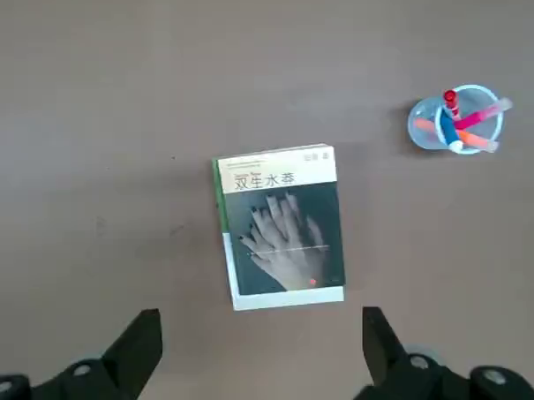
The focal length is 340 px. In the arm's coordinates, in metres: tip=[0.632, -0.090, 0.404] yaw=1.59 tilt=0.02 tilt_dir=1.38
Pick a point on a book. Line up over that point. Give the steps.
Book: at (275, 194)
Where the gripper would land: (272, 198)
Offset right in the image ≈ 0.005 m
Offset up in the image ≈ 0.006 m
Image right, in the arm's axes = (cos(yaw), sin(yaw)) = (cos(1.59), sin(1.59)) = (-0.019, 1.000)
Image up, in the arm's axes = (-sin(yaw), cos(yaw)) = (-1.000, -0.019)
Move = offset right * image right + offset up * image up = 0.005 * (-0.019, 1.000) + 0.006 * (-1.000, -0.019) = (-0.006, 0.005) m
Target = tip + move = (0.632, -0.090) + (-0.006, 0.005) = (0.626, -0.085) m
Length of the move = sqrt((-0.006)^2 + 0.005^2) = 0.008 m
Lined up before the move (within 0.02 m)? 0.008 < 0.02, so yes
